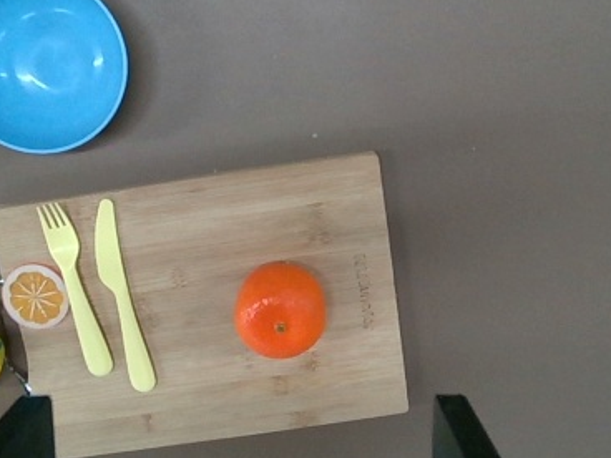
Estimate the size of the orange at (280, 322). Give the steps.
True span ≈ 7.4 cm
Opposite edges: (280, 263), (280, 357)
Span in pixels = 357 - 263 = 94 px
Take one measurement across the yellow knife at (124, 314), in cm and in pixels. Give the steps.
True span ≈ 16.7 cm
Opposite edges: (98, 208), (143, 390)
Span in pixels = √((143 - 98)² + (390 - 208)²) = 187 px
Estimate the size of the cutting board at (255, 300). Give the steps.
True span ≈ 32.3 cm
Opposite edges: (21, 333), (393, 282)
Span in pixels = √((393 - 21)² + (333 - 282)²) = 375 px
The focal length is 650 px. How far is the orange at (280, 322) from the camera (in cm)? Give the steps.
Depth = focal length · true span / span in pixels = 650 · 7.4 / 94 = 51.2 cm
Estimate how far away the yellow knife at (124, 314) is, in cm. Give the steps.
Depth = focal length · true span / span in pixels = 650 · 16.7 / 187 = 58.0 cm
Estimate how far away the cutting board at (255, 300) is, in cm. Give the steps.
Depth = focal length · true span / span in pixels = 650 · 32.3 / 375 = 56.0 cm
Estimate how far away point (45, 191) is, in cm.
54.1
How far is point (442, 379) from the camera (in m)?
0.580
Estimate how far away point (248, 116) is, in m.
0.533
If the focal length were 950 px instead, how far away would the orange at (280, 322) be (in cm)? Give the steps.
Depth = focal length · true span / span in pixels = 950 · 7.4 / 94 = 74.8 cm
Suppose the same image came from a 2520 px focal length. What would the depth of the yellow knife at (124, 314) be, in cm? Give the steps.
Depth = focal length · true span / span in pixels = 2520 · 16.7 / 187 = 225.0 cm
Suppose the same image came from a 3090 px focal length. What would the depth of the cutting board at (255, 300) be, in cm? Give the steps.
Depth = focal length · true span / span in pixels = 3090 · 32.3 / 375 = 266.2 cm
